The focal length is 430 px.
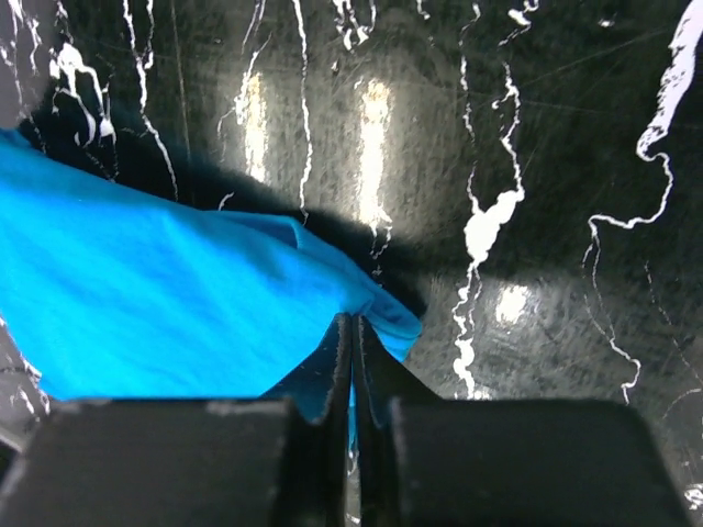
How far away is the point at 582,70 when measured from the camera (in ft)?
0.369

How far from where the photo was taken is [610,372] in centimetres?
14.7

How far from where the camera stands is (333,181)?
159 millimetres

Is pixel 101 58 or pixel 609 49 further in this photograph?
pixel 101 58

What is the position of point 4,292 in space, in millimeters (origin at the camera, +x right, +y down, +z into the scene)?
(-186, 13, 225)

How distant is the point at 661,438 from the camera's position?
0.150 metres

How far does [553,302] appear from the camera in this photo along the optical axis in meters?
0.144

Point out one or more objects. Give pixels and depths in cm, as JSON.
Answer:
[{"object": "blue t-shirt", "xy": [165, 296], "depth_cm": 18.3}]

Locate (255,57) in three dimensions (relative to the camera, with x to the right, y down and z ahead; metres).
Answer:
(-0.035, -0.074, 0.150)

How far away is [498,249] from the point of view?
14.4 cm

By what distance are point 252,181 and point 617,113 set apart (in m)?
0.128

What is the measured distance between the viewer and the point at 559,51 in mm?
113

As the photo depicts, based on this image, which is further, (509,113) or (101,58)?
(101,58)

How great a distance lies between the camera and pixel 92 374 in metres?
0.239

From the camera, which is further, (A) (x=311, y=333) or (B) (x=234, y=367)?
(B) (x=234, y=367)

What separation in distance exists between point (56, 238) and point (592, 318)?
0.211m

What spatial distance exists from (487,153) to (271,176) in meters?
0.083

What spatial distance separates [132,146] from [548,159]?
175 mm
